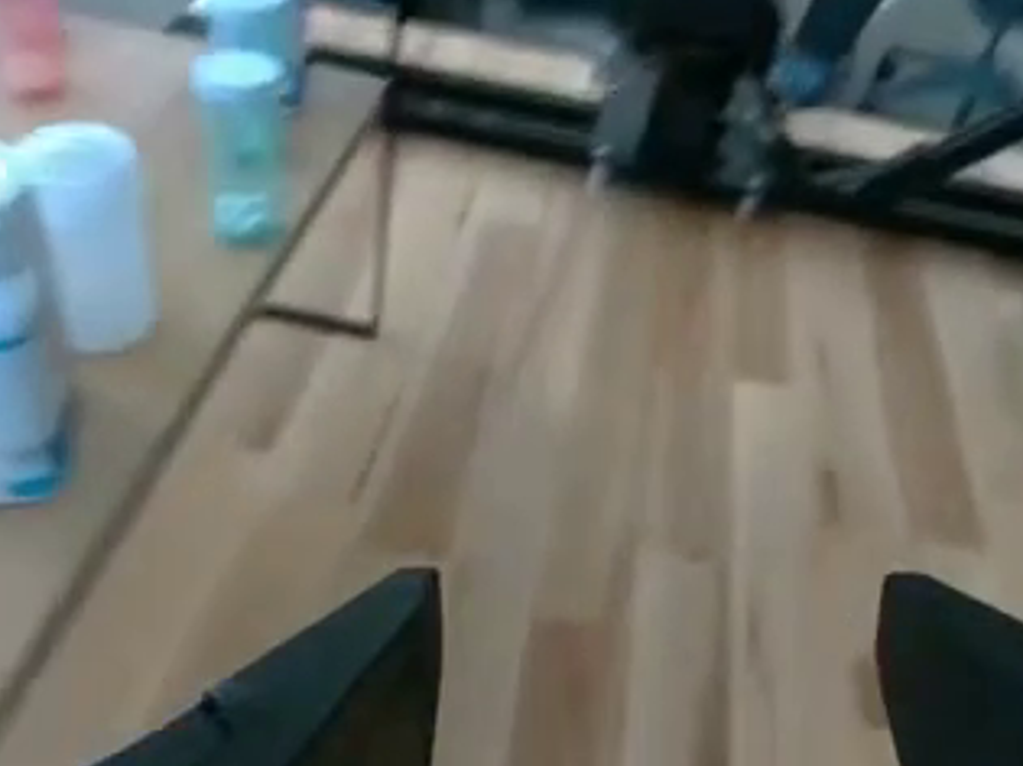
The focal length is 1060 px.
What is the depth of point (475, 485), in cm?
50.4
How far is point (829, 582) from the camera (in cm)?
49.4
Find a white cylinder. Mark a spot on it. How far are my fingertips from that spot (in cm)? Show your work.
Where the fingertips would meet: at (682, 624), depth ≈ 11.0 cm
White cylinder: at (76, 157), depth ≈ 28.4 cm
Ahead = object depth - fingertip depth = 28.4 - 11.0 = 17.4 cm
Right of the fingertips ≈ -14.8 cm
Down from the fingertips ≈ -9.6 cm
Total distance = √(ahead² + right² + down²) = √(17.4² + (-14.8)² + (-9.6)²) = 24.8 cm
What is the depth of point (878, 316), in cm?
66.3
